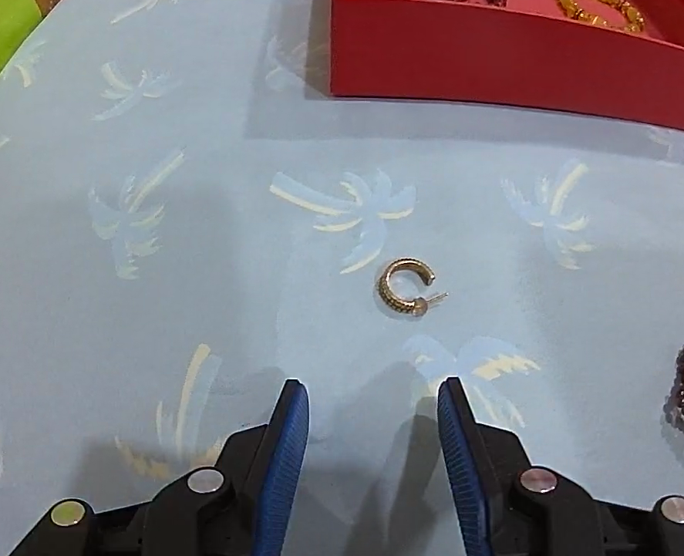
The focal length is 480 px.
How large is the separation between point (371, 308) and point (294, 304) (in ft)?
0.079

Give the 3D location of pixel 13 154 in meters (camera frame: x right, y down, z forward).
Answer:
(-0.154, -0.056, 0.176)

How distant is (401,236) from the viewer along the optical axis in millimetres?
160

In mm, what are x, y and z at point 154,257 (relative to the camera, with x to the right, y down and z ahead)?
(-64, -7, 153)

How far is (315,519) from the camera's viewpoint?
4.58 inches

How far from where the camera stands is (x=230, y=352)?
0.139 metres

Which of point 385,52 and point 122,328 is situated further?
point 385,52

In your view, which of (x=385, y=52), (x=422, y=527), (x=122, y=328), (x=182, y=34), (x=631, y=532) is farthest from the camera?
(x=182, y=34)

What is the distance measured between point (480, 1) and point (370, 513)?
27.5cm

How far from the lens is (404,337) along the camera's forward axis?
0.469 feet

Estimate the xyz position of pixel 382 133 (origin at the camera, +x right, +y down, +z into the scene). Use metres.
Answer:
(0.016, -0.058, 0.184)

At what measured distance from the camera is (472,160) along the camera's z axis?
0.584 feet

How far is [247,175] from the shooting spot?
0.171 meters

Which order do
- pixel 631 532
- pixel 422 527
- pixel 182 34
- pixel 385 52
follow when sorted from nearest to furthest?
pixel 631 532 < pixel 422 527 < pixel 385 52 < pixel 182 34

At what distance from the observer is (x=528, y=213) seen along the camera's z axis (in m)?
0.167

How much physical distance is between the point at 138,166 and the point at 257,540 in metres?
0.150

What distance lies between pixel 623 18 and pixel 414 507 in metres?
0.333

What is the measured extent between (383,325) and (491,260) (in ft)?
0.148

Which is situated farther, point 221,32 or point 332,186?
point 221,32

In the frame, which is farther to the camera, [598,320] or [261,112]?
[261,112]

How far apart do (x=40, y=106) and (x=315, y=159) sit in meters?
0.148

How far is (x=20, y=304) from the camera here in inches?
5.59

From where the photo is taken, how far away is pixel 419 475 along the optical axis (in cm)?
12.3
